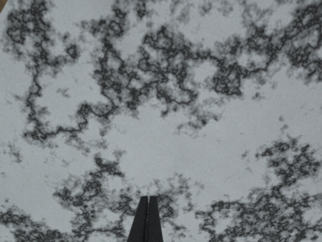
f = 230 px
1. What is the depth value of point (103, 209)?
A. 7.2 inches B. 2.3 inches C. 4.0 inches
A. 7.2 inches
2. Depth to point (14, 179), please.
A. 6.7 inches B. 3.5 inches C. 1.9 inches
A. 6.7 inches
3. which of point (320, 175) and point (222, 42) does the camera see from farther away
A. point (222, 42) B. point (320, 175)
B. point (320, 175)
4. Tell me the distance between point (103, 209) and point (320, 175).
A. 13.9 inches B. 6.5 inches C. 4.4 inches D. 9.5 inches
B. 6.5 inches
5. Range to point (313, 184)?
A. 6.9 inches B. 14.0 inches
A. 6.9 inches
